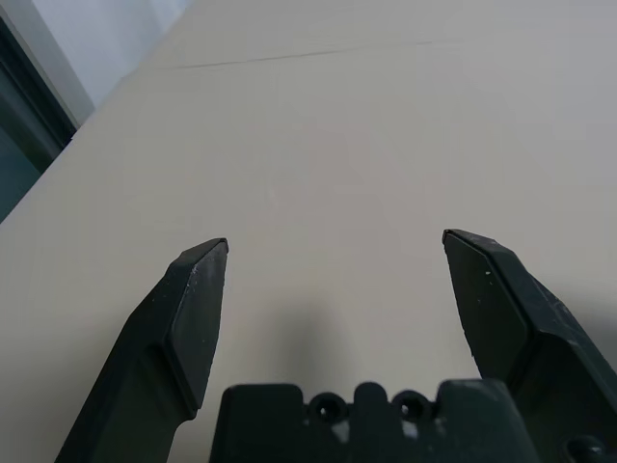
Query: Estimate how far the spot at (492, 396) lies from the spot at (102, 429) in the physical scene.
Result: Around 63 mm.
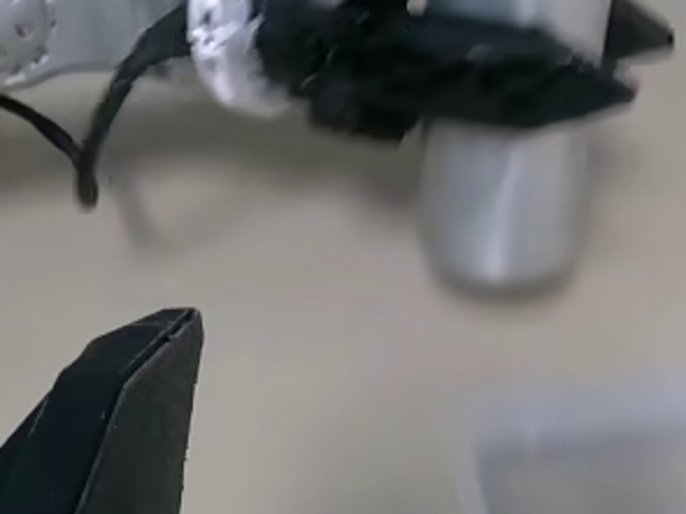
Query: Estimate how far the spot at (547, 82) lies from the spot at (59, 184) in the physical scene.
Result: Around 253 mm.
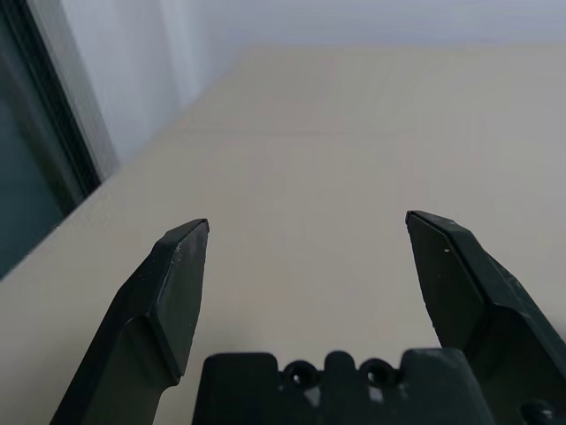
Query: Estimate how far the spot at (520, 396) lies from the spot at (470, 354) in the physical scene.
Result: Around 14 mm.
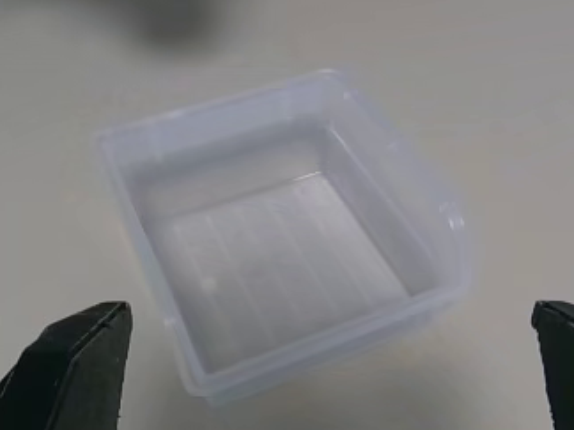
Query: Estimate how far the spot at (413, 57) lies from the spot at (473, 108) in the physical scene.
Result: Around 53 mm.
